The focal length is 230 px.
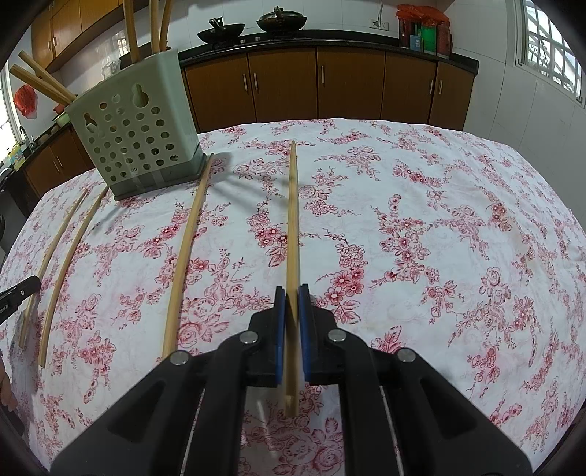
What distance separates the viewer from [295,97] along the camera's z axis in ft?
3.783

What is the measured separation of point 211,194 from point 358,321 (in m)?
0.171

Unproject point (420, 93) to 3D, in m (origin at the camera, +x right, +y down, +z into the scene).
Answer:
(0.851, -0.961, 1.072)

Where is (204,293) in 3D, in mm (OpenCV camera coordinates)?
(-57, 36, 138)

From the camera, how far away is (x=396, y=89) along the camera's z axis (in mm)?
1079

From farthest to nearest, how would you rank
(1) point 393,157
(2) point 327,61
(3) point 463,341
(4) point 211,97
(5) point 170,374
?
(4) point 211,97 > (2) point 327,61 > (1) point 393,157 > (3) point 463,341 > (5) point 170,374

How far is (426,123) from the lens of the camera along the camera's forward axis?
123.8cm

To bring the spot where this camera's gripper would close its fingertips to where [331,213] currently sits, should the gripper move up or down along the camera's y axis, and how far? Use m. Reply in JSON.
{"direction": "up", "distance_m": 0.057}

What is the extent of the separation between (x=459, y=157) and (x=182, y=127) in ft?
1.181

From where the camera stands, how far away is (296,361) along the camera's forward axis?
0.105 meters

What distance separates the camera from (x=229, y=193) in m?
0.204

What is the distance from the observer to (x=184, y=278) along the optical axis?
0.146 m

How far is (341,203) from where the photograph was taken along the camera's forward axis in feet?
0.613

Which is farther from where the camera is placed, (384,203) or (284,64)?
(284,64)

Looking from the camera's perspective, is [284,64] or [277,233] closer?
[277,233]

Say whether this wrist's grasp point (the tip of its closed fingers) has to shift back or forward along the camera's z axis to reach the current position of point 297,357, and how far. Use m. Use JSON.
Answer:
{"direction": "back", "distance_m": 0.022}

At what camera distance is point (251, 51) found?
0.908 metres

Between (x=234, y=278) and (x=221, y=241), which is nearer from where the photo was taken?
(x=234, y=278)

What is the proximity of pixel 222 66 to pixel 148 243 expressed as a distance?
1.287 m

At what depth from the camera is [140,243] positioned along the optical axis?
171 mm

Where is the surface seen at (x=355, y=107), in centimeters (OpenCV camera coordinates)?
(40.2, -82.4, 119.9)

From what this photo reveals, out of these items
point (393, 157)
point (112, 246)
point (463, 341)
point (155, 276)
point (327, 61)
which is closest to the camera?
point (463, 341)

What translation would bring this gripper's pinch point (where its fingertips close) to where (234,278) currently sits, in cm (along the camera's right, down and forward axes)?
(-3.8, -1.0, 1.5)

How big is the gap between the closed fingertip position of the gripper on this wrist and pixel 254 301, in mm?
24

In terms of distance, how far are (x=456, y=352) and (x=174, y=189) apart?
0.289 metres

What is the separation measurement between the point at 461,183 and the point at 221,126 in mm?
1390

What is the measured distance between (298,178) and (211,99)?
1.282 meters
